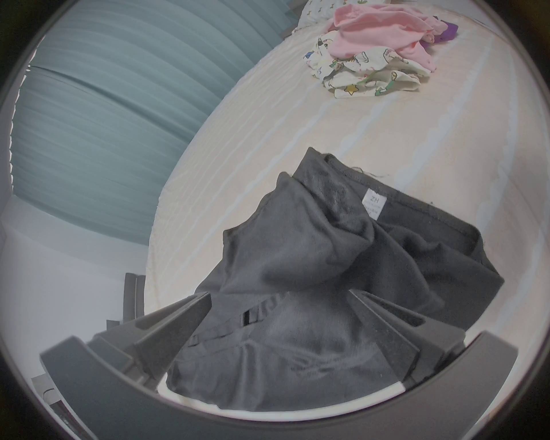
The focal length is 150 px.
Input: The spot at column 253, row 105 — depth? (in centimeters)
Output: 35.6 cm from the camera.
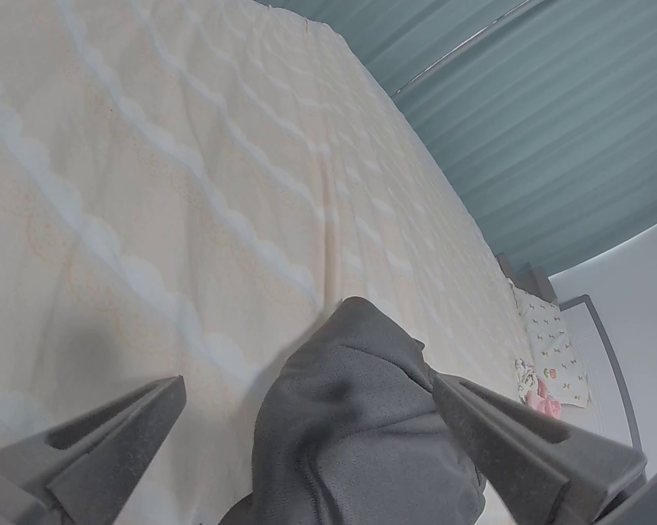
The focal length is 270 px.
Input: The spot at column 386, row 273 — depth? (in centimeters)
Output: 28.7 cm from the camera.
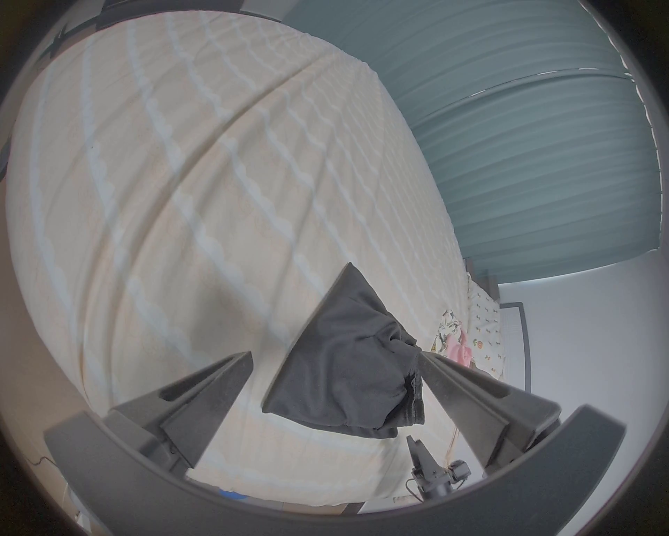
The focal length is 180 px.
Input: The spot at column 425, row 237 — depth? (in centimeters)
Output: 57.2 cm from the camera.
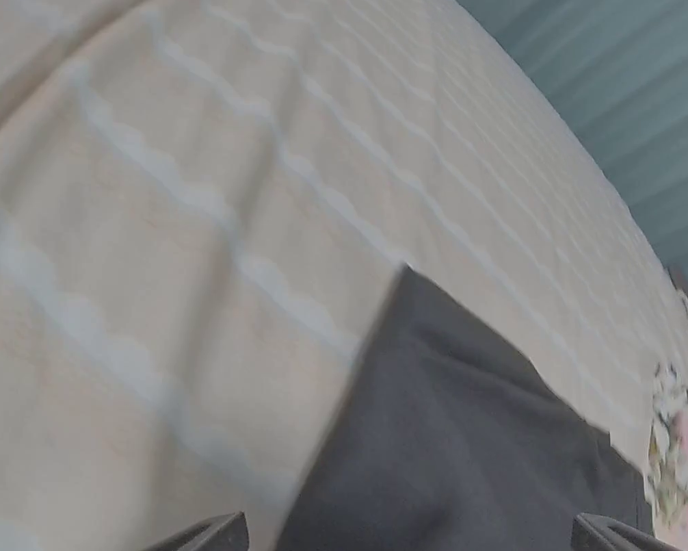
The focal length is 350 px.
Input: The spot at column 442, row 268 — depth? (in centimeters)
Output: 24.6 cm from the camera.
